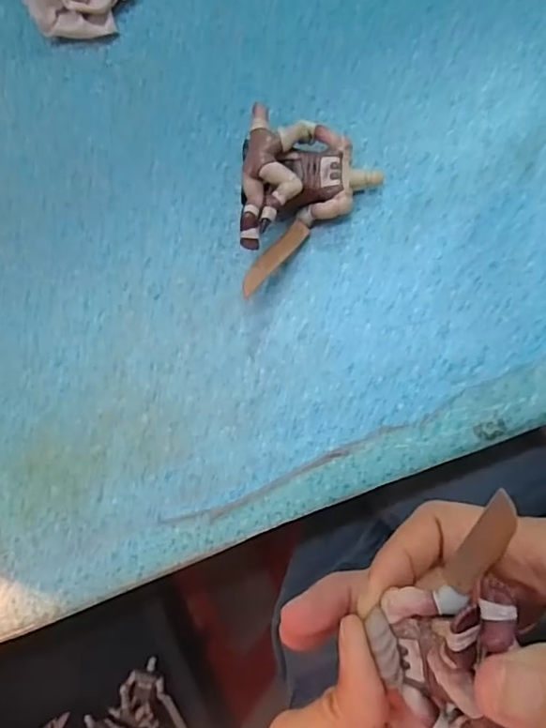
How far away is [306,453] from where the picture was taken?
0.812 feet

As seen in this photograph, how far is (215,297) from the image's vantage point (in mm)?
258

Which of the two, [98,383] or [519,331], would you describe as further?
[98,383]

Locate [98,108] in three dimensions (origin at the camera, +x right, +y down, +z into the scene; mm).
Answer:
(-84, -123, 270)

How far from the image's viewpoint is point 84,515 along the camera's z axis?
0.852ft

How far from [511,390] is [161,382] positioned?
0.15m

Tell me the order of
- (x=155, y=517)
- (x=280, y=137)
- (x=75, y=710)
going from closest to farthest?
(x=280, y=137) < (x=155, y=517) < (x=75, y=710)

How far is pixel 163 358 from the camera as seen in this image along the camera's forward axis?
25.9 centimetres

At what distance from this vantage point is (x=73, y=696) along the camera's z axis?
23.69 inches

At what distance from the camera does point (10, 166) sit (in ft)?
0.91

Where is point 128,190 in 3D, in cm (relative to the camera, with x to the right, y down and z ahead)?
(-6.8, -8.2, 26.6)

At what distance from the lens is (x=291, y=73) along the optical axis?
25.7cm

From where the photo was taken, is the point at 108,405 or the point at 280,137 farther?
the point at 108,405

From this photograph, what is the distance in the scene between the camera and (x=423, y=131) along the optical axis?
0.809 feet

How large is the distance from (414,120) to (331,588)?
0.20 meters

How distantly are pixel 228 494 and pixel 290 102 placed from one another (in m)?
0.18

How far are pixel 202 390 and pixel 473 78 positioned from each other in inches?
7.17

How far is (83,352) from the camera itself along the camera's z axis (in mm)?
265

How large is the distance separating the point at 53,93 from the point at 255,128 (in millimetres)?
115

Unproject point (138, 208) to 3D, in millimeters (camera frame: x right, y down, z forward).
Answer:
(-64, -74, 265)

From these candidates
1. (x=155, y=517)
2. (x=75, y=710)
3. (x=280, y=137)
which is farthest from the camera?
(x=75, y=710)

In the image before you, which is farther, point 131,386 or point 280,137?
point 131,386

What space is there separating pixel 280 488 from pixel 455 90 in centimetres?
19.1
